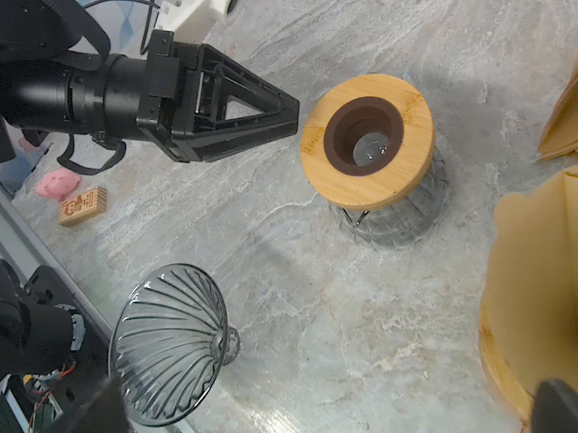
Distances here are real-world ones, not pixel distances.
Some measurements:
| the spot at pixel [14, 246] to the spot at pixel [577, 395] straight line | 674 millimetres. |
| the spot at pixel [14, 246] distance from lens | 616 millimetres. |
| the spot at pixel [130, 97] depth value | 299 millimetres. |
| distance from camera to the spot at pixel [61, 375] | 493 millimetres. |
| the spot at pixel [130, 97] to the spot at pixel [68, 183] straight line | 341 millimetres. |
| true distance the spot at pixel [15, 381] to the spot at pixel [504, 326] | 540 millimetres. |
| camera-to-spot at pixel [504, 326] distance | 183 millimetres. |
